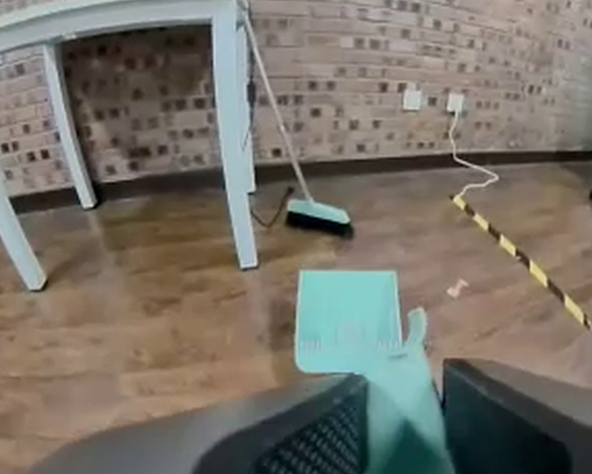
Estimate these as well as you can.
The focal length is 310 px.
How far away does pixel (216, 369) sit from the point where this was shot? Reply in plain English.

The camera is separated from pixel (216, 369) by 69.0 cm.

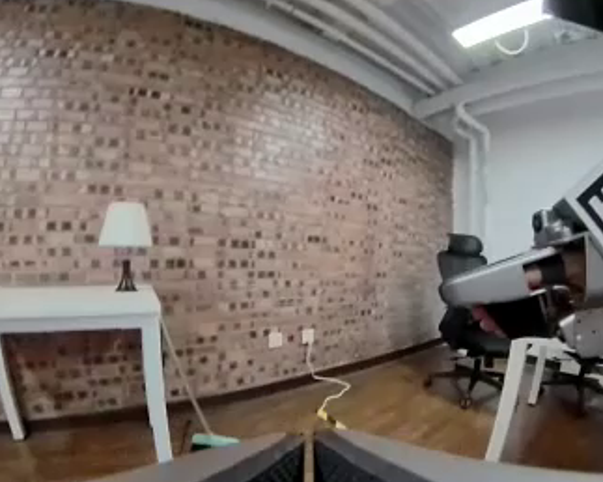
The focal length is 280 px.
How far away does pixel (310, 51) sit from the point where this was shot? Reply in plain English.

The camera is separated from pixel (310, 51) by 185.9 cm.

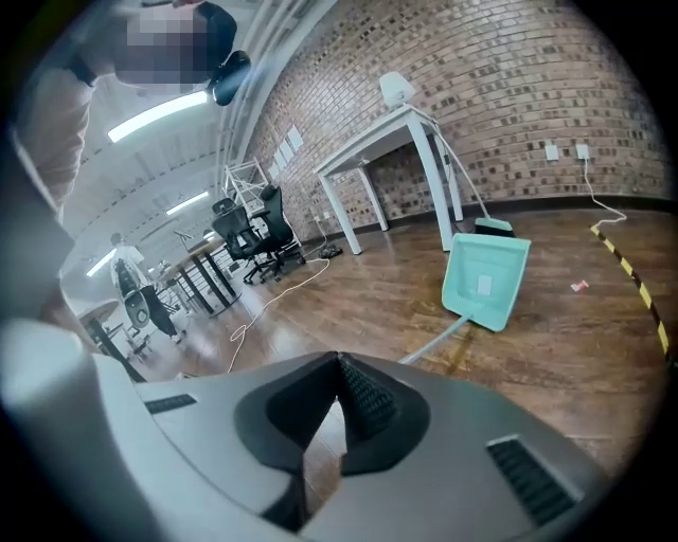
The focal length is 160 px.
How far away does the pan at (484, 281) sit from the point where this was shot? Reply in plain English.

The camera is separated from the pan at (484, 281) by 36.1 cm.

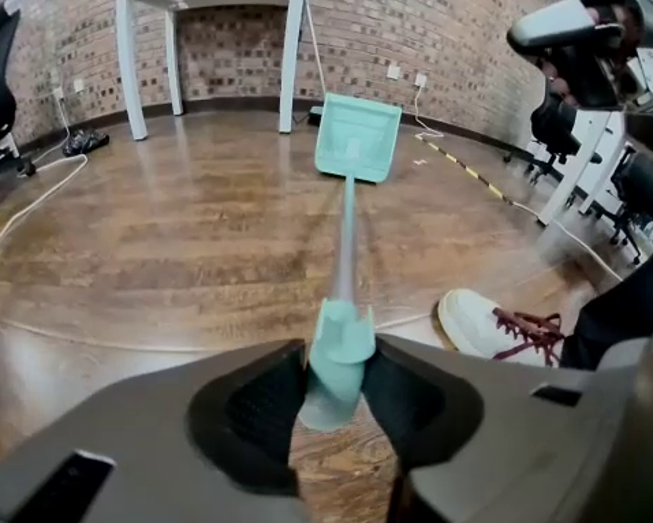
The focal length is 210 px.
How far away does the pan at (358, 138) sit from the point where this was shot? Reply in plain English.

The camera is separated from the pan at (358, 138) by 58.1 cm.

